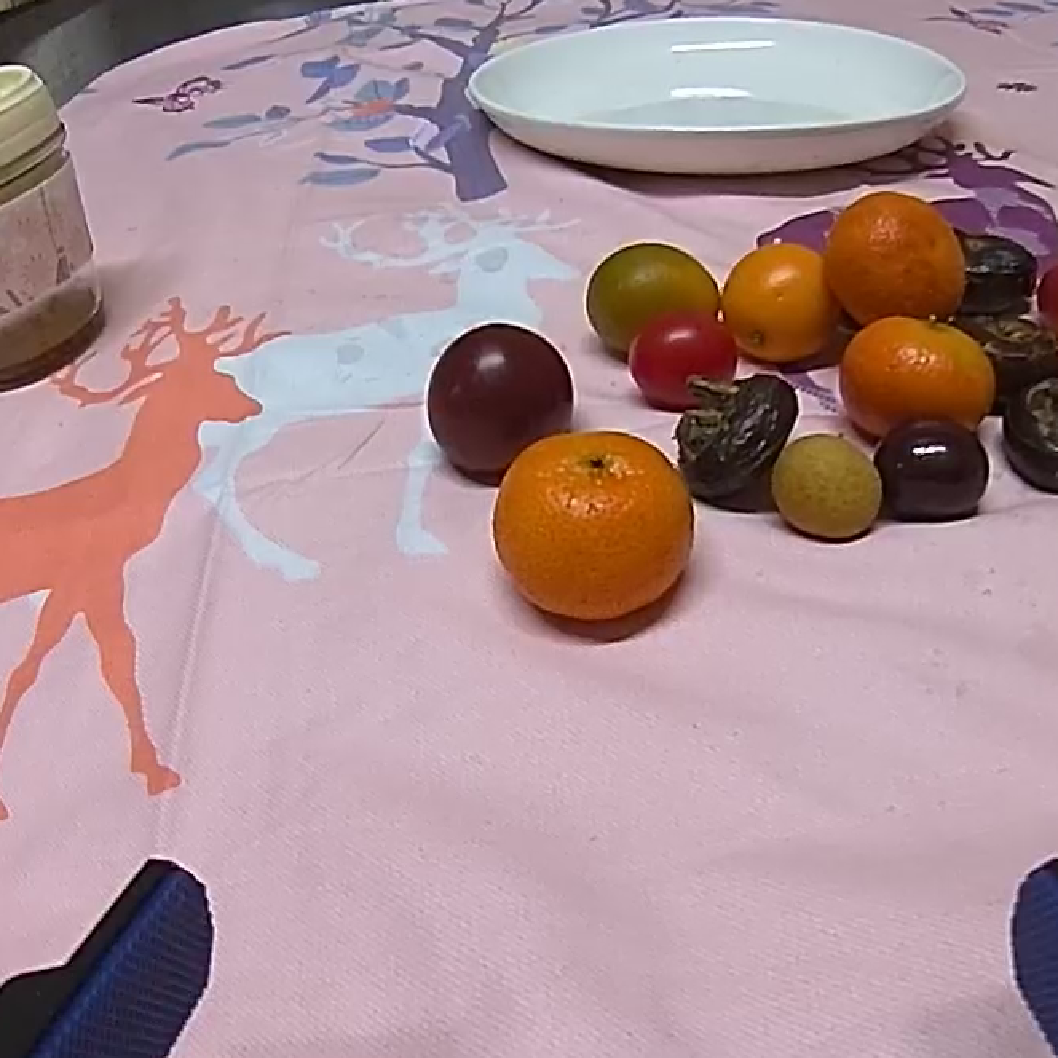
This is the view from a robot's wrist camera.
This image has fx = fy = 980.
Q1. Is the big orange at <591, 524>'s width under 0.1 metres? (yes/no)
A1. yes

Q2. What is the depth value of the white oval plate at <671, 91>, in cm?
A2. 51.1 centimetres or so.

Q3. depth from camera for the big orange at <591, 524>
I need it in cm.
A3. Roughly 20.9 centimetres.

